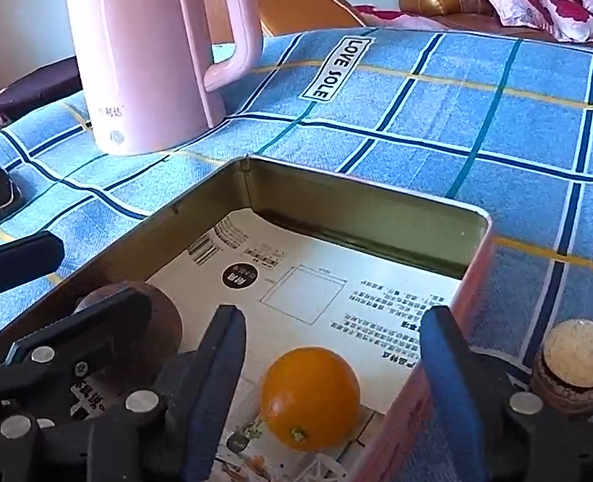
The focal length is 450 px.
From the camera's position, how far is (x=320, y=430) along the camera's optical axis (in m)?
0.139

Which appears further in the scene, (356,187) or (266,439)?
(356,187)

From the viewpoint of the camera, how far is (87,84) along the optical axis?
373mm

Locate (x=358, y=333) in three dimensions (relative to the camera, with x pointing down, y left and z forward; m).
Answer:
(0.042, -0.028, 0.198)

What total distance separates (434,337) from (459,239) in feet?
0.344

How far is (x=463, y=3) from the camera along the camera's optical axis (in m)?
1.956

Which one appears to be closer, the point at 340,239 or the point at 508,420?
the point at 508,420

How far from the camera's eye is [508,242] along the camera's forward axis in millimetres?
228

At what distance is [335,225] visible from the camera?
24.7cm

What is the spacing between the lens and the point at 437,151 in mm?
305

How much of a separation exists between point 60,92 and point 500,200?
175.9 cm

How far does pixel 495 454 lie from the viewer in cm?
6.2

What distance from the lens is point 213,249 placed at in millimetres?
253

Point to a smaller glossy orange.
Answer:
(311,398)

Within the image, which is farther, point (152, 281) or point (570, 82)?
point (570, 82)

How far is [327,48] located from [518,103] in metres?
0.205

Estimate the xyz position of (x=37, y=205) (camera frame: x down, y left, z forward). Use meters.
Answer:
(-0.026, 0.227, 0.339)

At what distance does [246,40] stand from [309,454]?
32.1 cm
